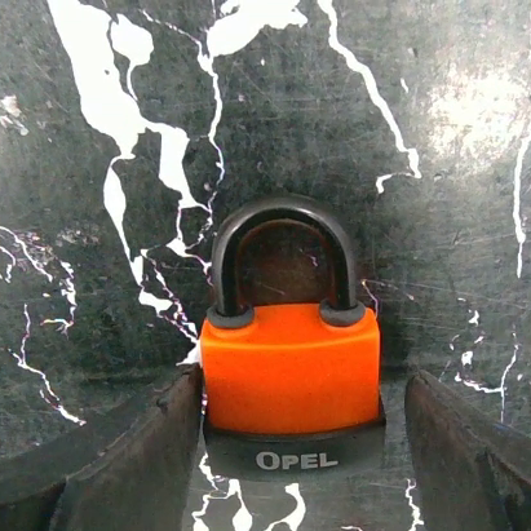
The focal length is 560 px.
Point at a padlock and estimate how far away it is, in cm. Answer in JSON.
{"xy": [290, 354], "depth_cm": 12.6}
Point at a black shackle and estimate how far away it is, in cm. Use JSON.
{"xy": [297, 209], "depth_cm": 11.7}
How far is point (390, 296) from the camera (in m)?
0.141
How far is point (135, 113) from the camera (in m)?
0.113
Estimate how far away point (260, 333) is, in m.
0.128
